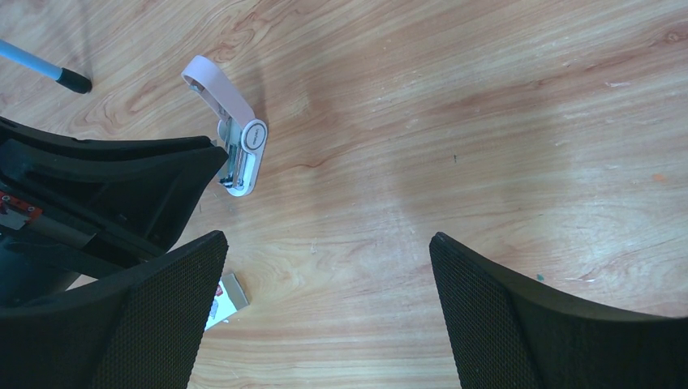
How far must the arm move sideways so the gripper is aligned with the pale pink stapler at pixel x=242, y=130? 0.066 metres to the left.
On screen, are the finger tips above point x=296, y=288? Yes.
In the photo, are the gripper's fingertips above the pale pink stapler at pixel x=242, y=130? No.
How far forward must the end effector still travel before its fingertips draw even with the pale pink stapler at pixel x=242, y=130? About 0.117 metres.
